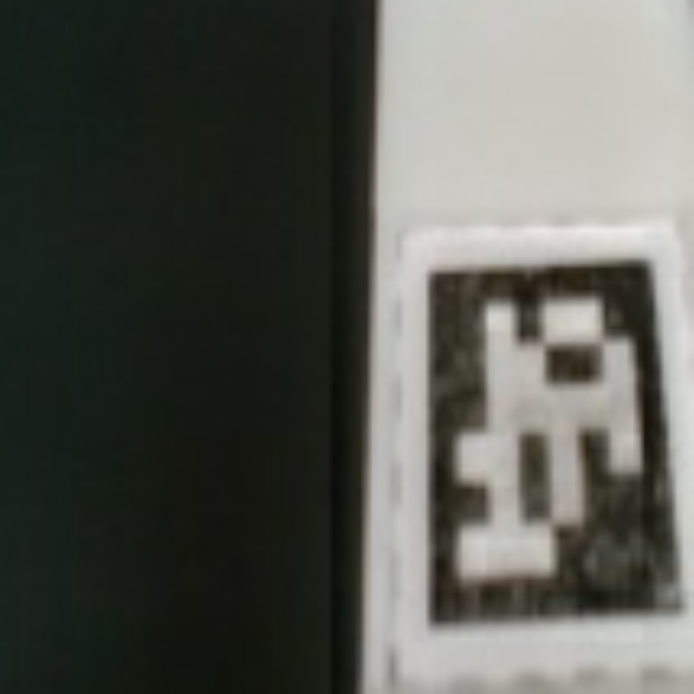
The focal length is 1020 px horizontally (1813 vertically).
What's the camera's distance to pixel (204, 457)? 209 millimeters
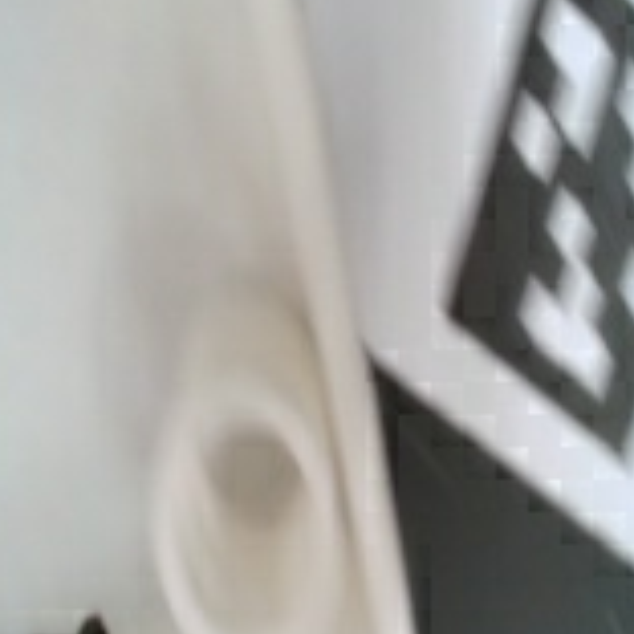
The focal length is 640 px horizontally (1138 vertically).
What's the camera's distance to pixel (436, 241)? 138 millimeters
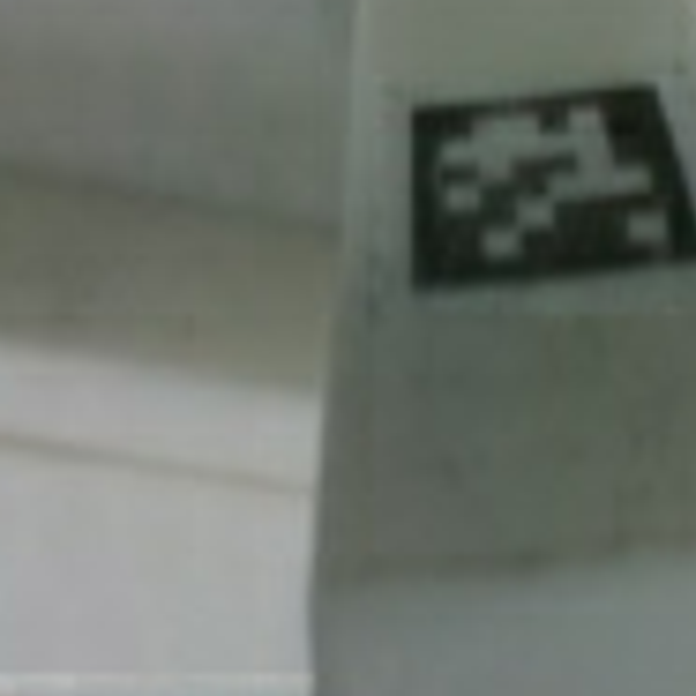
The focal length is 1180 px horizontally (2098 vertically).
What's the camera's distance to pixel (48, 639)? 151 millimeters
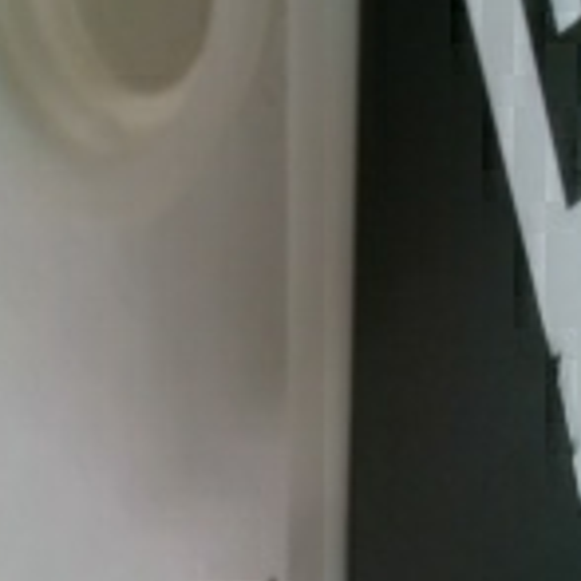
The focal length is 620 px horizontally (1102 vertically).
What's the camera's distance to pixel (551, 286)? 164 millimeters
